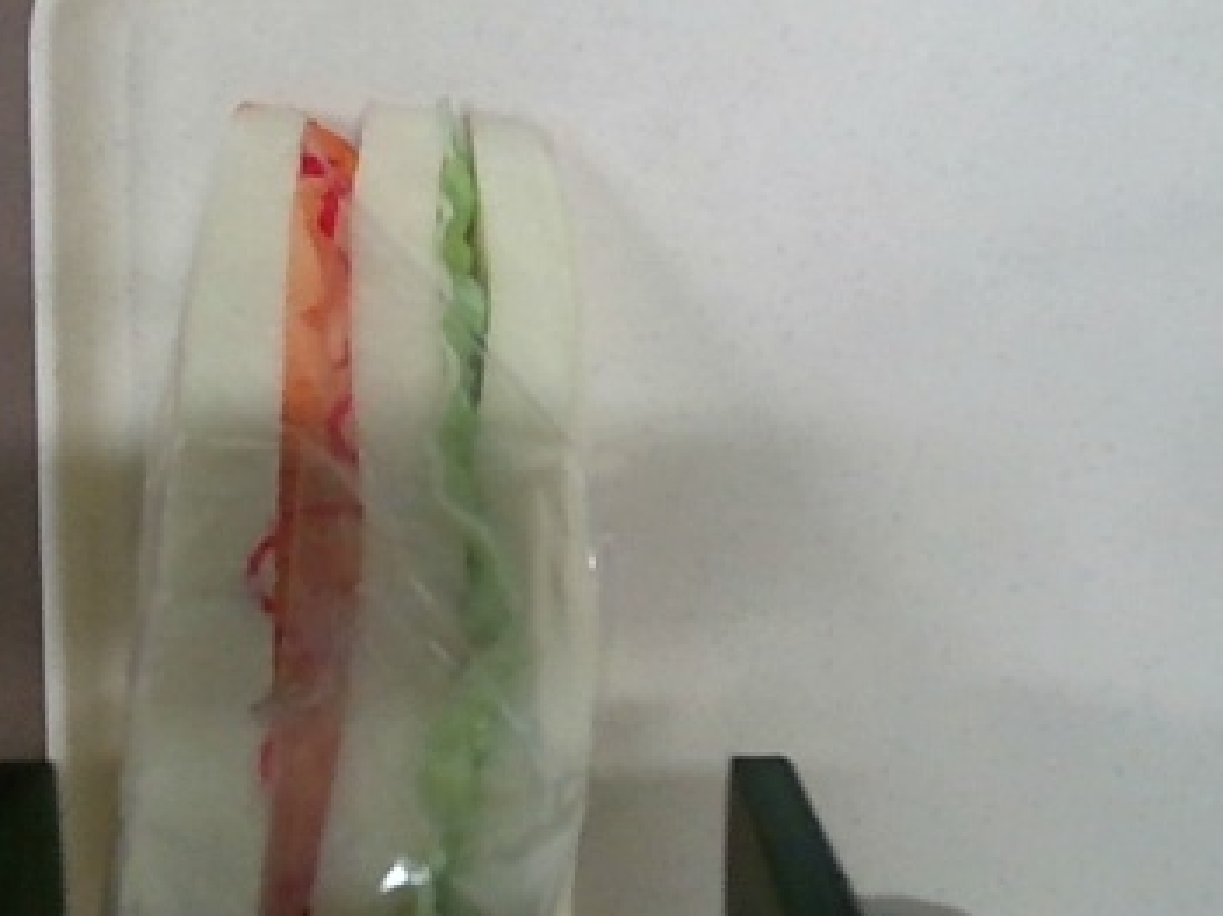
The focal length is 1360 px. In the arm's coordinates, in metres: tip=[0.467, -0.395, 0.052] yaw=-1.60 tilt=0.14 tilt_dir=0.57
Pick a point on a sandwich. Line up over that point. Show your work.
Sandwich: pixel (367, 611)
Going straight down, the gripper lands at: (463, 780)
Gap right in the picture ≈ -0.011 m
Gap up in the picture ≈ 0.022 m
Picture right, in the arm's axes = (cos(yaw), sin(yaw)) = (cos(-1.60), sin(-1.60)) = (-0.029, -1.000)
Picture up, in the arm's axes = (-sin(yaw), cos(yaw)) = (1.000, -0.029)
Move = gap right × picture right + gap up × picture up = -0.011 × (-0.029, -1.000) + 0.022 × (1.000, -0.029) = (0.022, 0.010) m
New position = tip + move = (0.467, -0.395) + (0.022, 0.010) = (0.489, -0.385) m
Length of the move = √(0.022² + 0.010²) = 0.024 m
Lined up already (within 0.02 m)? 0.024 ≥ 0.02, so no
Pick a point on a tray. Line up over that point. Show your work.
Tray: pixel (1113, 370)
Going straight down, the gripper lands at: (463, 780)
Gap right in the picture ≈ 0.091 m
Gap up in the picture ≈ 0.046 m
Picture right, in the arm's axes = (cos(yaw), sin(yaw)) = (cos(-1.60), sin(-1.60)) = (-0.029, -1.000)
Picture up, in the arm's axes = (-sin(yaw), cos(yaw)) = (1.000, -0.029)
Move = gap right × picture right + gap up × picture up = 0.091 × (-0.029, -1.000) + 0.046 × (1.000, -0.029) = (0.043, -0.092) m
New position = tip + move = (0.467, -0.395) + (0.043, -0.092) = (0.510, -0.487) m
Length of the move = √(0.043² + (-0.092)²) = 0.102 m
Lined up already (within 0.02 m)? 0.102 ≥ 0.02, so no
